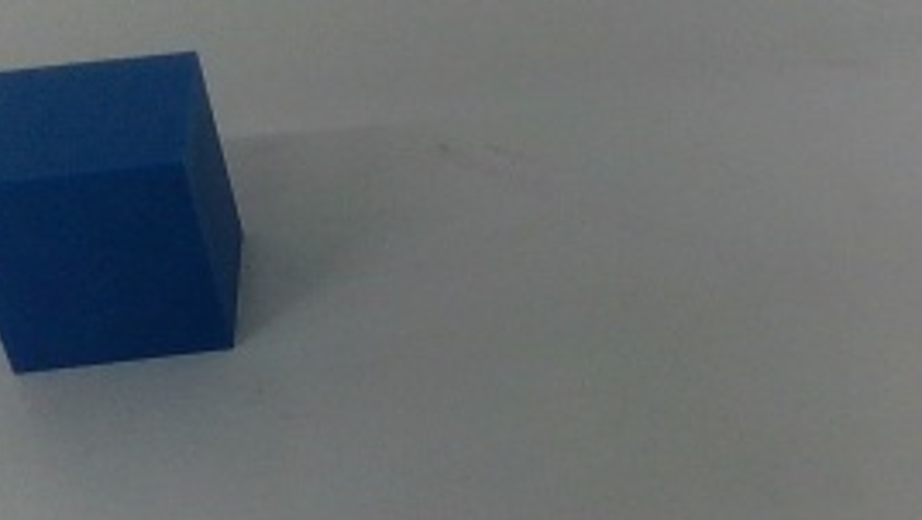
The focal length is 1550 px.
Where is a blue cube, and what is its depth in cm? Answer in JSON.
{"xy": [98, 218], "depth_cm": 34.0}
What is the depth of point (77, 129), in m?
0.348
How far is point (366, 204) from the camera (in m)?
0.412
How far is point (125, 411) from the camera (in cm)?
35.5
